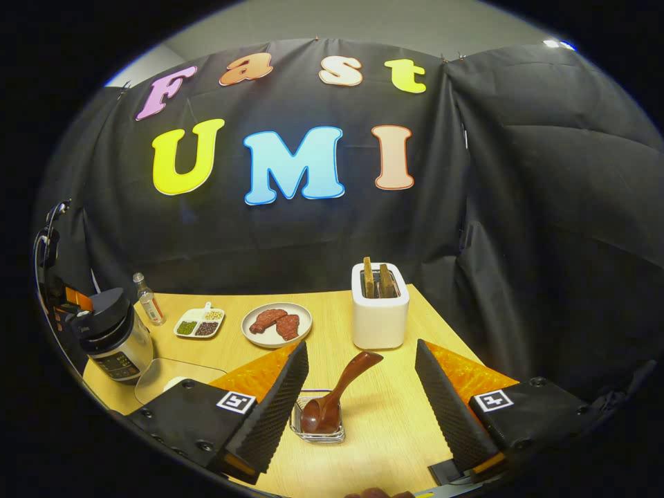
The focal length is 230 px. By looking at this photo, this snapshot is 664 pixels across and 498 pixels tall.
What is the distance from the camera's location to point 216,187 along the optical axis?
2.316 feet

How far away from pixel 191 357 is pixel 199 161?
738 mm

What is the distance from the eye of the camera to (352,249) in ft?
2.816

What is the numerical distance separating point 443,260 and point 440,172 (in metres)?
0.442

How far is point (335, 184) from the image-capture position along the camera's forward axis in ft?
2.573

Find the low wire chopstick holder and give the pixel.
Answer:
(321, 437)

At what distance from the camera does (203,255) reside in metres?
0.757

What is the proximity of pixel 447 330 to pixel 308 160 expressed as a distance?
30.27 inches

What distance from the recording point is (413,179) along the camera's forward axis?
0.834m

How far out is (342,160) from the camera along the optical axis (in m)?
0.764

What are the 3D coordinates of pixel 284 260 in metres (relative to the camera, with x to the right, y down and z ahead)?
(-0.180, 0.048, 0.823)

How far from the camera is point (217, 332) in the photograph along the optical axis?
0.547 m

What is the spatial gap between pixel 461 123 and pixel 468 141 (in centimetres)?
12.4

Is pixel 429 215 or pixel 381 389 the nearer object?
pixel 381 389

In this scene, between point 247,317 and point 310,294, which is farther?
point 310,294

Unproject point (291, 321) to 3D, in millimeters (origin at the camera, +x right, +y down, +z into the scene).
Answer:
(-118, 228, 584)

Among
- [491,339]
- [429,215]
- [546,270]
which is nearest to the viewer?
[546,270]

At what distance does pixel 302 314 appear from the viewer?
61.8cm

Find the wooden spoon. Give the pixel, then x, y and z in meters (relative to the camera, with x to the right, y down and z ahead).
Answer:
(336, 395), at (-0.002, 0.228, 0.242)
